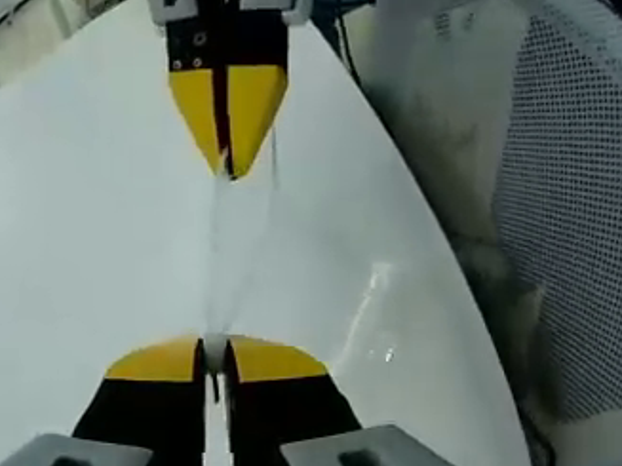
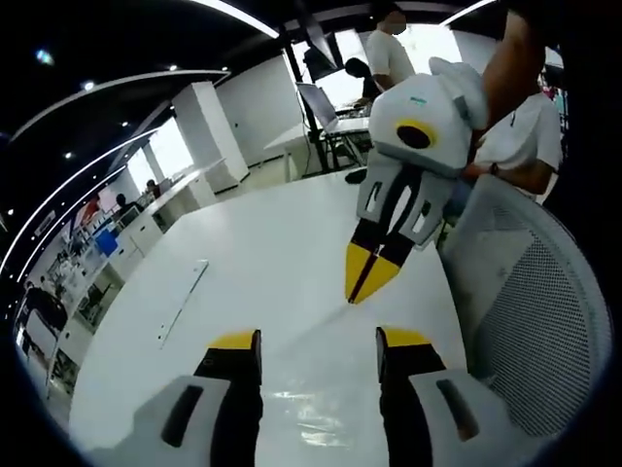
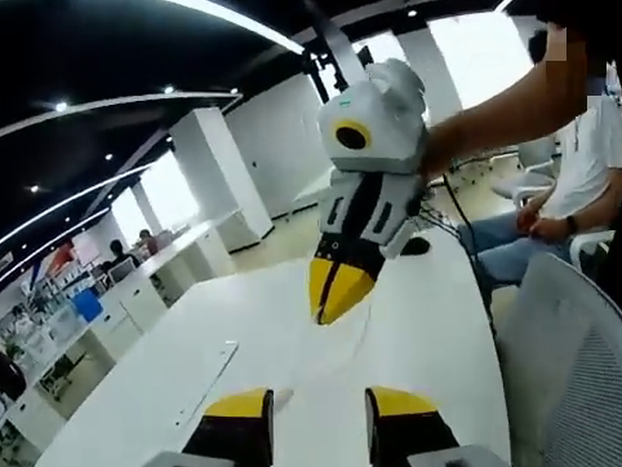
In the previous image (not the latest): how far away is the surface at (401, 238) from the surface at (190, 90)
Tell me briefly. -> roughly 476.0 centimeters
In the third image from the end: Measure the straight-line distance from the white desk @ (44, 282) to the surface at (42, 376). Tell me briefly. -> Close to 11.5 centimeters.
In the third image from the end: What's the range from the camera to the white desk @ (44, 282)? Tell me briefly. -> Maybe 39.1 centimeters.
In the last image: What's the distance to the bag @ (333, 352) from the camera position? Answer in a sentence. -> That's 50.4 centimeters.
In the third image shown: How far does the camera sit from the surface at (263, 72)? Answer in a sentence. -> The surface at (263, 72) sits about 420.5 centimeters away.
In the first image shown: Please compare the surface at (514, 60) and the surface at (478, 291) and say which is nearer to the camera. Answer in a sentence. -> The surface at (514, 60) is nearer.
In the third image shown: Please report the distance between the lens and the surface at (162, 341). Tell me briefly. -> Looks like 84.8 centimeters.
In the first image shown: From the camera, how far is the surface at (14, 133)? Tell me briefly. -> Roughly 56.5 centimeters.
